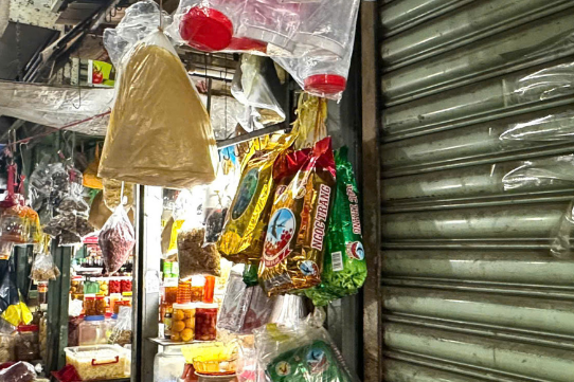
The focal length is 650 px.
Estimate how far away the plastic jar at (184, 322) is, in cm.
475.8
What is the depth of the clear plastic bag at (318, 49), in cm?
197.7
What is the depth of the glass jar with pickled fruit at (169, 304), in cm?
508.2
